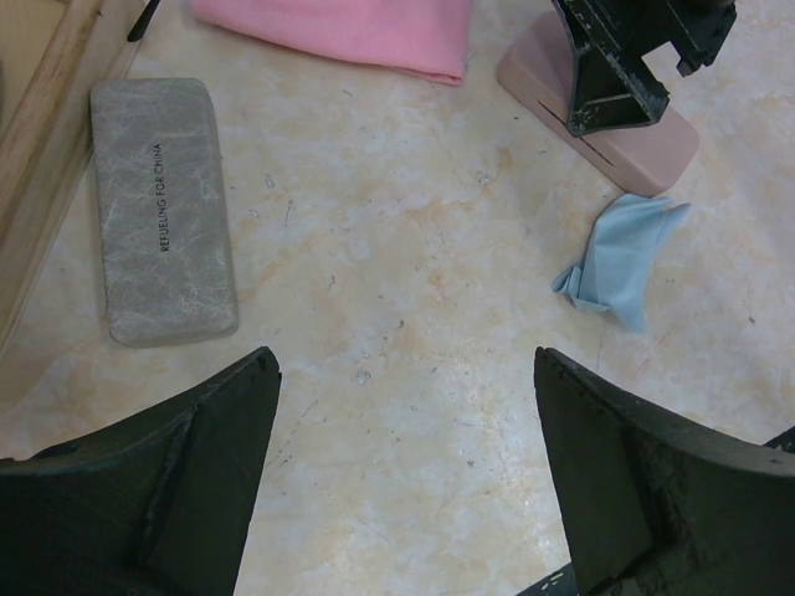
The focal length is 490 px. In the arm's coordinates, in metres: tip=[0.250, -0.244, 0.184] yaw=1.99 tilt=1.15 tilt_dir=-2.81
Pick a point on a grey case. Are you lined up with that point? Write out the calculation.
Grey case: pixel (167, 251)
Going straight down, the gripper lands at: (358, 400)
Offset right in the picture ≈ -0.113 m
Offset up in the picture ≈ 0.078 m
Picture right, in the arm's axes = (cos(yaw), sin(yaw)) = (cos(1.99), sin(1.99)) = (-0.407, 0.913)
Picture up, in the arm's axes = (-sin(yaw), cos(yaw)) = (-0.913, -0.407)
Move = offset right · picture right + offset up · picture up = -0.113 · (-0.407, 0.913) + 0.078 · (-0.913, -0.407) = (-0.025, -0.135) m
New position = tip + move = (0.250, -0.244) + (-0.025, -0.135) = (0.225, -0.379) m
Length of the move = √((-0.025)² + (-0.135)²) = 0.137 m
Lined up (within 0.02 m)? 0.137 ≥ 0.02, so no
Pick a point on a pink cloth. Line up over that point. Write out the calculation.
Pink cloth: pixel (413, 36)
Going straight down, the gripper lands at: (358, 400)
Offset right in the picture ≈ 0.030 m
Offset up in the picture ≈ 0.259 m
Picture right, in the arm's axes = (cos(yaw), sin(yaw)) = (cos(1.99), sin(1.99)) = (-0.407, 0.913)
Picture up, in the arm's axes = (-sin(yaw), cos(yaw)) = (-0.913, -0.407)
Move = offset right · picture right + offset up · picture up = 0.030 · (-0.407, 0.913) + 0.259 · (-0.913, -0.407) = (-0.249, -0.078) m
New position = tip + move = (0.250, -0.244) + (-0.249, -0.078) = (0.001, -0.322) m
Length of the move = √((-0.249)² + (-0.078)²) = 0.261 m
Lined up before moving (within 0.02 m)? 0.261 ≥ 0.02, so no
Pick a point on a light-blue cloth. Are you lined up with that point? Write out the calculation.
Light-blue cloth: pixel (636, 224)
Going straight down, the gripper lands at: (358, 400)
Offset right in the picture ≈ 0.208 m
Offset up in the picture ≈ 0.134 m
Picture right, in the arm's axes = (cos(yaw), sin(yaw)) = (cos(1.99), sin(1.99)) = (-0.407, 0.913)
Picture up, in the arm's axes = (-sin(yaw), cos(yaw)) = (-0.913, -0.407)
Move = offset right · picture right + offset up · picture up = 0.208 · (-0.407, 0.913) + 0.134 · (-0.913, -0.407) = (-0.207, 0.135) m
New position = tip + move = (0.250, -0.244) + (-0.207, 0.135) = (0.043, -0.109) m
Length of the move = √((-0.207)² + 0.135²) = 0.247 m
Lined up (within 0.02 m)? 0.247 ≥ 0.02, so no
